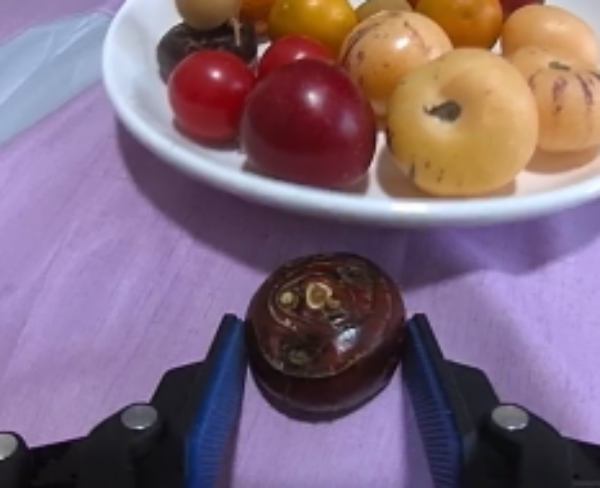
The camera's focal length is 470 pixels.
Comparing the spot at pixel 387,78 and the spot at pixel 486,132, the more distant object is the spot at pixel 387,78.
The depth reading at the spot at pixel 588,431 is 10.2 centimetres.
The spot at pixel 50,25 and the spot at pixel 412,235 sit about 29.9 centimetres from each other.
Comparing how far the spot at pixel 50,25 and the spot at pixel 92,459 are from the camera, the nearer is the spot at pixel 92,459.
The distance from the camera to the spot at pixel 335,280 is 11.6 centimetres.
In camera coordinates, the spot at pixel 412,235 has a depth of 14.5 centimetres.
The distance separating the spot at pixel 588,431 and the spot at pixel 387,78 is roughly 12.5 centimetres.
